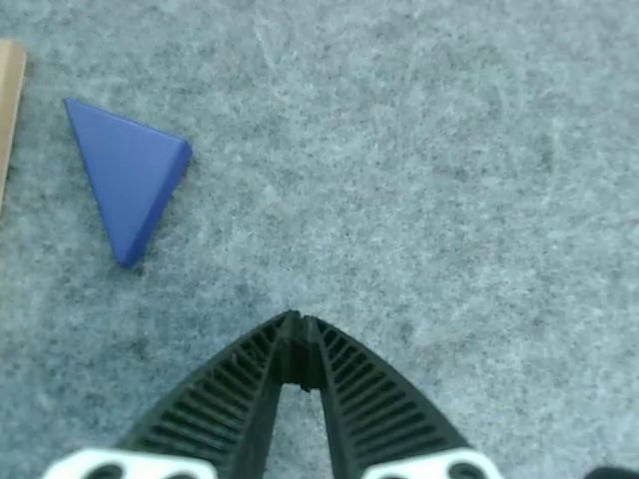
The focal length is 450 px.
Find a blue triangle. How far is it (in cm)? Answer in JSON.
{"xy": [134, 162], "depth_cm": 14.9}
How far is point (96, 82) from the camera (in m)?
0.17
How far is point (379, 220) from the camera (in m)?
0.15
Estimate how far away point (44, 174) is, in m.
0.16
